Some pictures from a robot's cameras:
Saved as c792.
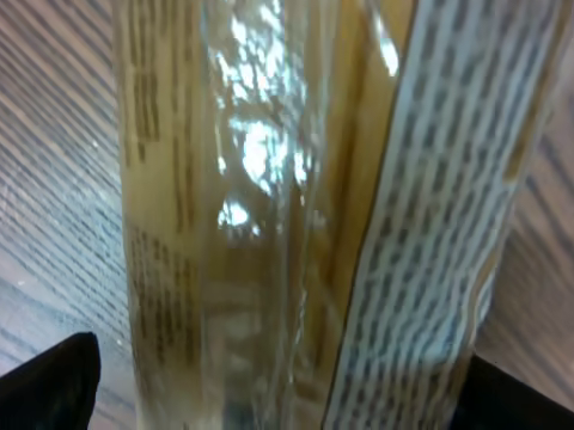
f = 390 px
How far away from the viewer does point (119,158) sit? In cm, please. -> 9.0
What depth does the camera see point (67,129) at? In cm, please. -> 8.9
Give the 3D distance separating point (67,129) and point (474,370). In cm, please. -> 10.2
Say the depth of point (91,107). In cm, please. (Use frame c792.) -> 8.7
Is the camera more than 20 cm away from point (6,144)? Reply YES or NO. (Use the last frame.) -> NO
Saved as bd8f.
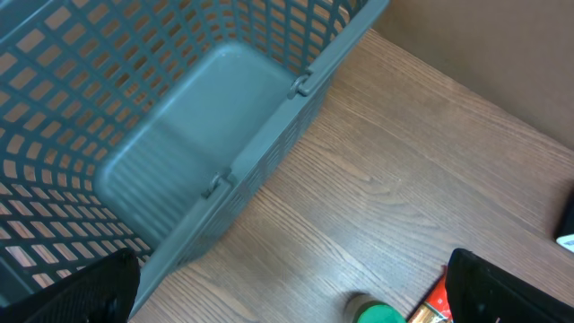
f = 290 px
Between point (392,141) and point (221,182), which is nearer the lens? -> point (221,182)
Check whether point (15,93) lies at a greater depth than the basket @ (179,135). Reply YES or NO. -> NO
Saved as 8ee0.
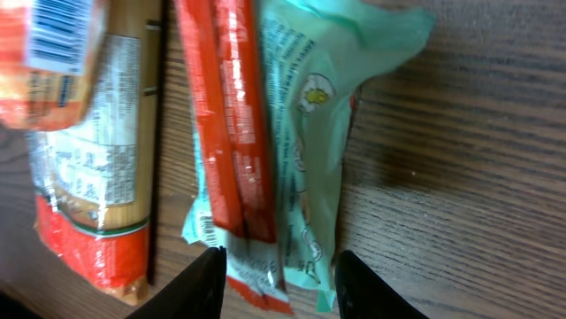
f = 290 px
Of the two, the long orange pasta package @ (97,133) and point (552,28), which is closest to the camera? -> point (552,28)
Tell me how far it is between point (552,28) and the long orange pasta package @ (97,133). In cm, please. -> 16.9
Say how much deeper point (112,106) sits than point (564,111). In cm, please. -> 3.6
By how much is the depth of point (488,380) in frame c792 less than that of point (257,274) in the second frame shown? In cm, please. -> 37.9
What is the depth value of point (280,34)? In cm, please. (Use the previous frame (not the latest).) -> 45.3
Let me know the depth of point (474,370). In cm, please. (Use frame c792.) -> 7.6
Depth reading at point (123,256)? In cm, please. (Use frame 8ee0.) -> 16.0
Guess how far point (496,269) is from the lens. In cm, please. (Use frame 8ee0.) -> 10.9
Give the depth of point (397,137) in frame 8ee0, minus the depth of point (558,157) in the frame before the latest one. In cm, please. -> -38.4
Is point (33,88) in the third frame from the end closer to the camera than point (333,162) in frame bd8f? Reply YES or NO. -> YES
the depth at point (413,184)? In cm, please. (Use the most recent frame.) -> 11.1
